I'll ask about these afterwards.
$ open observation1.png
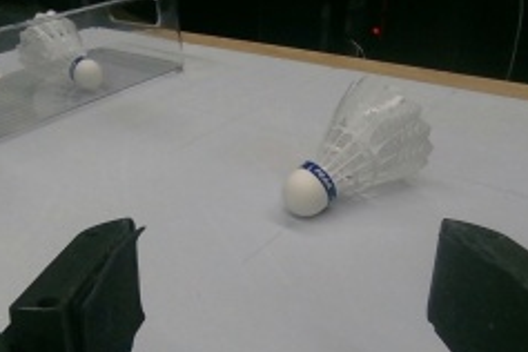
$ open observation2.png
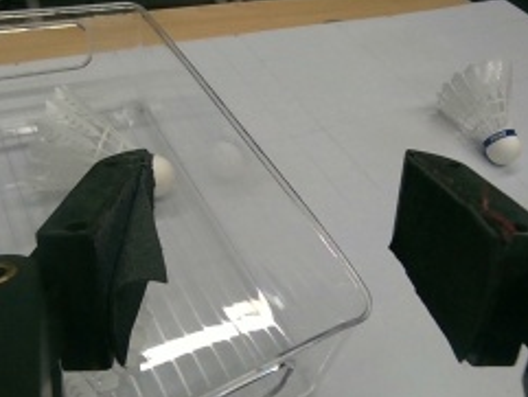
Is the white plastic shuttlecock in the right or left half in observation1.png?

Left

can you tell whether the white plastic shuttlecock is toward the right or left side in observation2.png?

Right

